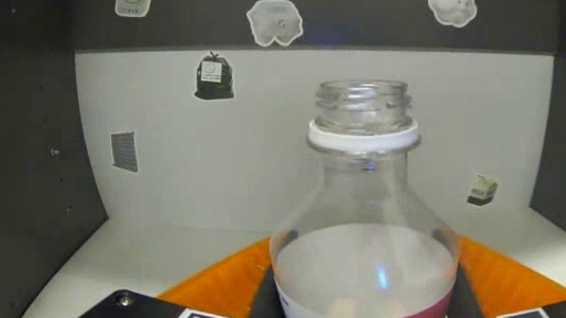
what depth is the white cabinet floor near (133, 253) at
Roughly is fine. Answer in a sentence.
=> The camera is separated from the white cabinet floor near (133, 253) by 31cm.
Which is the far one, the surface at (337, 313) or the surface at (407, 19)? Answer in a sentence.
=> When the surface at (337, 313) and the surface at (407, 19) are compared by camera distance, the farther is the surface at (407, 19).
Are the camera and the surface at (347, 172) more than 20cm apart? (yes/no)
=> No
The surface at (382, 210) and the surface at (124, 258): how much farther off is the second one? Roughly is fine. Answer in a sentence.
=> Relative to the surface at (382, 210), the surface at (124, 258) is further back by 21cm.
The surface at (354, 285) and the surface at (269, 34): how much farther off is the second one? Roughly is fine. Answer in a sentence.
=> Seen from the camera, the surface at (269, 34) lies further off than the surface at (354, 285) by about 17cm.
